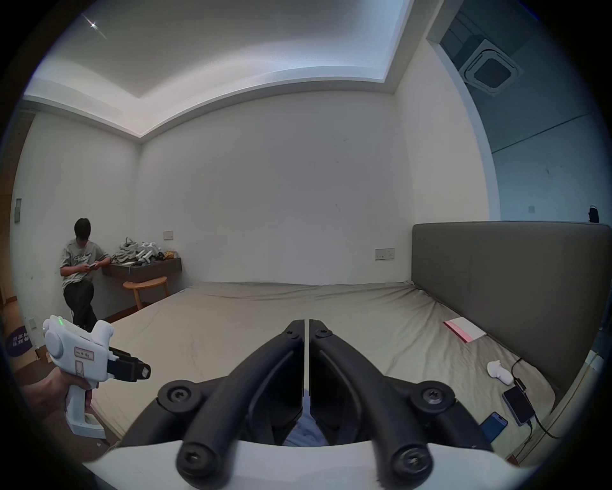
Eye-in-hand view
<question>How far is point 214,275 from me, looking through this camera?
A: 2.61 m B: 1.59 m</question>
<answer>B: 1.59 m</answer>
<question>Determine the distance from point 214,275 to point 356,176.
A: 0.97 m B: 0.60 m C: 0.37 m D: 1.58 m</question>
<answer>D: 1.58 m</answer>
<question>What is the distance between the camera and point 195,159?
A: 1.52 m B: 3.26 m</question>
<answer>A: 1.52 m</answer>
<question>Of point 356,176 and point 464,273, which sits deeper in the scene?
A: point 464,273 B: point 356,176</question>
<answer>B: point 356,176</answer>
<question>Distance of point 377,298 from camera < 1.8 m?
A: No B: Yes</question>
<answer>B: Yes</answer>
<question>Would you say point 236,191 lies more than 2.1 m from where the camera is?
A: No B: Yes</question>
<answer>A: No</answer>
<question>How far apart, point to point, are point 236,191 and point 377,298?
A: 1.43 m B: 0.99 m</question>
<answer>A: 1.43 m</answer>
